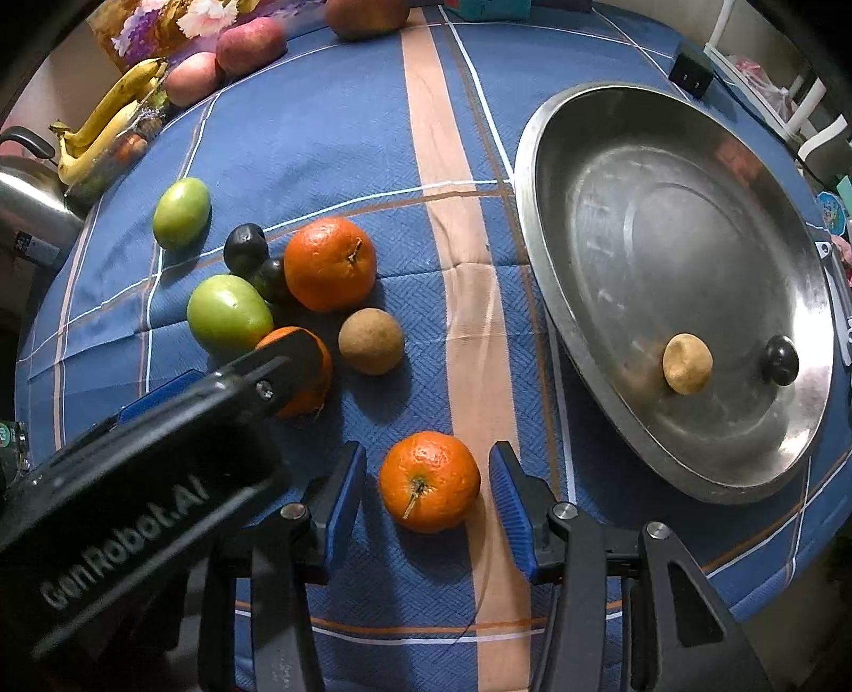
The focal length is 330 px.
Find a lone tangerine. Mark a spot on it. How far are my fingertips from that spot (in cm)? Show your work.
Where the fingertips would meet: at (427, 456), depth ≈ 12.9 cm
Lone tangerine: at (428, 481), depth ≈ 10.2 cm
Forward = object depth − fingertip depth = 10.2 − 12.9 = -2.7 cm
Right of the fingertips ≈ 0.0 cm
Down from the fingertips ≈ 0.1 cm
Distance = √(forward² + right² + down²) = √((-2.7)² + 0.0² + 0.1²) = 2.7 cm
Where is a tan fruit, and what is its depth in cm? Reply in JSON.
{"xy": [687, 363], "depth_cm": 10.2}
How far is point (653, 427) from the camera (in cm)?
11.1
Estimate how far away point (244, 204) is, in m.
0.16
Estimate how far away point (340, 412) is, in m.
0.14
